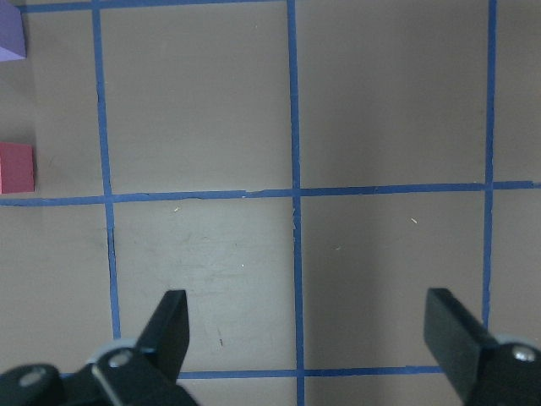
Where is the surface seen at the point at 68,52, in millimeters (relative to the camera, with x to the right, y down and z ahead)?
(-260, -185, 489)

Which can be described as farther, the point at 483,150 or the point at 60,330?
the point at 60,330

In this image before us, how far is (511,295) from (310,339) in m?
0.263

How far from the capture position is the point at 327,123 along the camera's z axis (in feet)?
1.606

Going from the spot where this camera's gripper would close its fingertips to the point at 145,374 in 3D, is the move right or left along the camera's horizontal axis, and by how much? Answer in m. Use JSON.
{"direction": "left", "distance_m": 0.043}

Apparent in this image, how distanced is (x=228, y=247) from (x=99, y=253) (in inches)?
6.62

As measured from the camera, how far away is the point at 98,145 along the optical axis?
499mm

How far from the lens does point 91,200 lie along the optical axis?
19.89 inches

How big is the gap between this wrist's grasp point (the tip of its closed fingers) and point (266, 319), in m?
0.374

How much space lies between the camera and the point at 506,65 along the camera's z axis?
477 mm

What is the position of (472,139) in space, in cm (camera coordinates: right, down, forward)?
(24.1, -7.7, 48.6)

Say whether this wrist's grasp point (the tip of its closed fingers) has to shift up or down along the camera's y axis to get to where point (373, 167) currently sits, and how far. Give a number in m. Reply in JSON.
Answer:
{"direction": "up", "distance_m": 0.082}

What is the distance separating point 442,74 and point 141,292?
467 mm

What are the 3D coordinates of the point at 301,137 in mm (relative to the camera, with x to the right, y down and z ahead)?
(30, -80, 492)

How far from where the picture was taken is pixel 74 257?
51.3 cm

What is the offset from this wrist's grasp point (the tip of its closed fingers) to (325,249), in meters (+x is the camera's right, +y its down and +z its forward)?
(0.049, 0.023, 0.345)

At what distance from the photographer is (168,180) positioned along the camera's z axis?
1.644ft

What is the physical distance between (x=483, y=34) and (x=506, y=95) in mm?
79

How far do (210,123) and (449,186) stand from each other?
308mm

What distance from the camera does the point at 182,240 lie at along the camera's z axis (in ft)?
1.665

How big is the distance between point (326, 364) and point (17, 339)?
412 millimetres

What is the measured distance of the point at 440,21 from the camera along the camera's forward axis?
1.556 ft

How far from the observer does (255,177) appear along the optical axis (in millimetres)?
498
